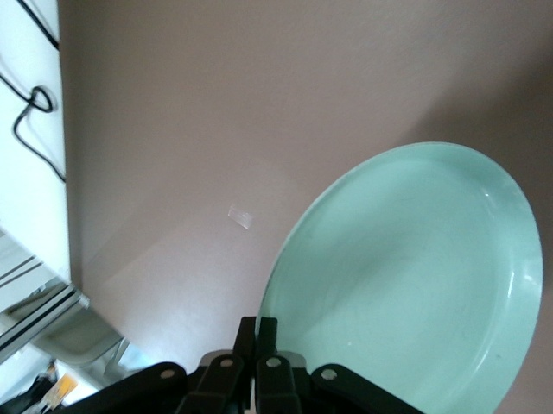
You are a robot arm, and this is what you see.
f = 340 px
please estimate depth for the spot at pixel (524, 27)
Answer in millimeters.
183 millimeters
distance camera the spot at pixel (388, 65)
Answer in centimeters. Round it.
22 centimeters
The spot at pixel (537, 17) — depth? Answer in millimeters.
179 millimeters
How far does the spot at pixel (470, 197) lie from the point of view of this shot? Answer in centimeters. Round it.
17 centimeters
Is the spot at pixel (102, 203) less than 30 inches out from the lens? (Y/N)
Y
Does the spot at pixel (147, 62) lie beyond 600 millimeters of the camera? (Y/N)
N
